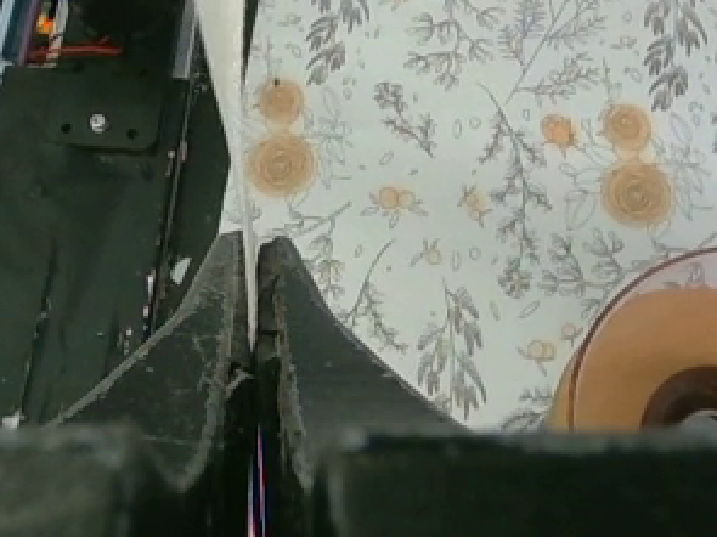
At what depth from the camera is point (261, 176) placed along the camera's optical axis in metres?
0.552

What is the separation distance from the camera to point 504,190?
0.552m

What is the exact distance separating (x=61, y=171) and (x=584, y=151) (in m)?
0.305

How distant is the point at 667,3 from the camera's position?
0.584 m

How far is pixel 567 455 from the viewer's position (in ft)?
0.118

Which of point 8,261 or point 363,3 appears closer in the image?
point 8,261

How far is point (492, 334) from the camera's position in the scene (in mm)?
531

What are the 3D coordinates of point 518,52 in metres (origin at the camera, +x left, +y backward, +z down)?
(-0.096, -0.574, -0.131)

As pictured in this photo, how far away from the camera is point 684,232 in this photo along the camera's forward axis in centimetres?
54.8

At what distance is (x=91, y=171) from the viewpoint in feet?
1.793

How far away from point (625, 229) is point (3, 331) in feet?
1.152

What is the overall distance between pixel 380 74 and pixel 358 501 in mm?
547

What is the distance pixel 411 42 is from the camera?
0.576 m

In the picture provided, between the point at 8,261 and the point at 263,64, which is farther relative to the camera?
the point at 263,64

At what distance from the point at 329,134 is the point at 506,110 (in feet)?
0.346

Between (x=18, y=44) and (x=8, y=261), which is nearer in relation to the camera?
(x=8, y=261)

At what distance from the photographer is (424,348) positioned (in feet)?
1.735

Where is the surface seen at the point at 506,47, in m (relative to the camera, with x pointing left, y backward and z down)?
(-0.089, -0.575, -0.134)

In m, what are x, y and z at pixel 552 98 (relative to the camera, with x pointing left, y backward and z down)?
(-0.114, -0.567, -0.101)

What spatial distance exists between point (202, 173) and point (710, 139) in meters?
0.294

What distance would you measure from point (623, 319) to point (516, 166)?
0.192m
